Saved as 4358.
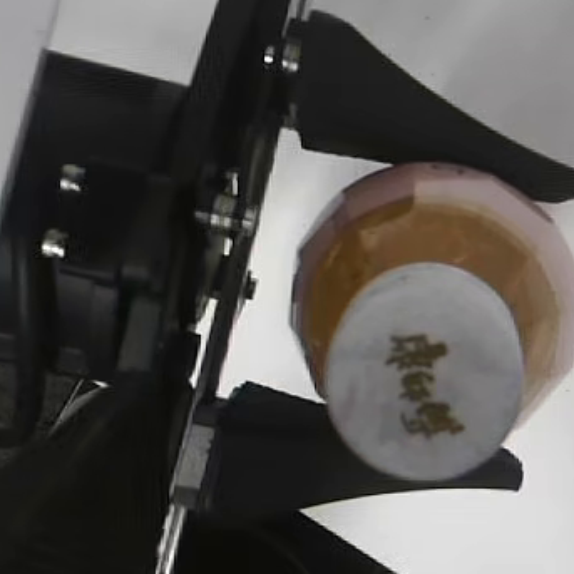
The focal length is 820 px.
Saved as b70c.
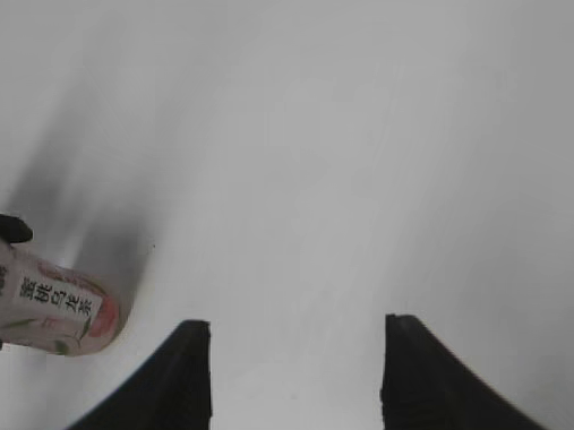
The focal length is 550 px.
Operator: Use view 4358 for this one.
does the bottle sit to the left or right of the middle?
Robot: Right.
